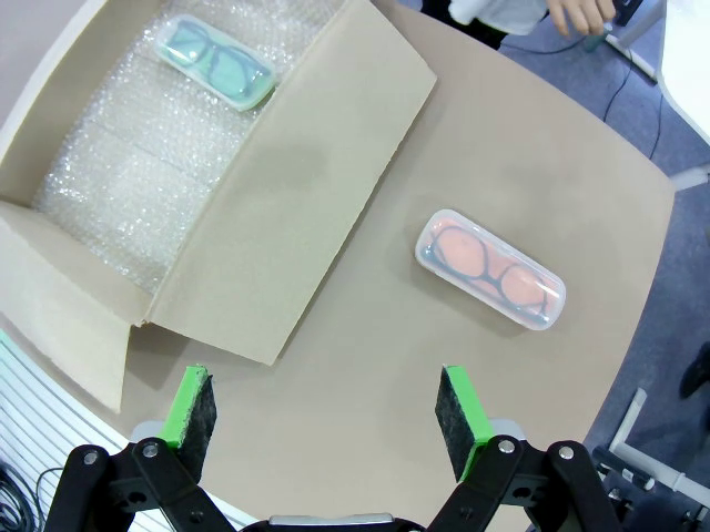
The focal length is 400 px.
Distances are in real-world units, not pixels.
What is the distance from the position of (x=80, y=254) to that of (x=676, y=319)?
73.41 inches

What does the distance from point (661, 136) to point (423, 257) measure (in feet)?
5.544

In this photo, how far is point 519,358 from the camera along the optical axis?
0.390 meters

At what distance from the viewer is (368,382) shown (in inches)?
15.14

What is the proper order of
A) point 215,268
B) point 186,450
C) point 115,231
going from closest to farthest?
point 186,450
point 215,268
point 115,231

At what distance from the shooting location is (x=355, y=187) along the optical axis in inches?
14.26

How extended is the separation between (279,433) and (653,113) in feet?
6.246

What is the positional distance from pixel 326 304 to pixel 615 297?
32.8cm

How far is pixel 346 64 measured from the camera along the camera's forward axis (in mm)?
319

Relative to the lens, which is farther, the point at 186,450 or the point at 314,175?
the point at 314,175

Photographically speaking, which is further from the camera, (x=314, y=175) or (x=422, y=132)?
(x=422, y=132)

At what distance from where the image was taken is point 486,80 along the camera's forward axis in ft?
1.320

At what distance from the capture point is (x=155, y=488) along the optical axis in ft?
0.245

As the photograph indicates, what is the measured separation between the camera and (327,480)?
1.245 ft

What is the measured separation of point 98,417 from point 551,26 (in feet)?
6.303

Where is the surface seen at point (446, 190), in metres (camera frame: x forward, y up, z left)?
(0.395, 0.085, -0.092)

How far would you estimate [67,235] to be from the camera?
1.194 ft

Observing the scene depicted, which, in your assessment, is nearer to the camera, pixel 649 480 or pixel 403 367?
pixel 403 367

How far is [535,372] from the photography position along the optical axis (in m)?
0.390

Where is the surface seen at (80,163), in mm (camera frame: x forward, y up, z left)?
(378, 128, 319)

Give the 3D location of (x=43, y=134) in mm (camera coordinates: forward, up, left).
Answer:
(328, 154, 344)

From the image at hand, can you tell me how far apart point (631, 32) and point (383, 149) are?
5.417 feet

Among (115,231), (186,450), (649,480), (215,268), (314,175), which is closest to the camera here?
(186,450)
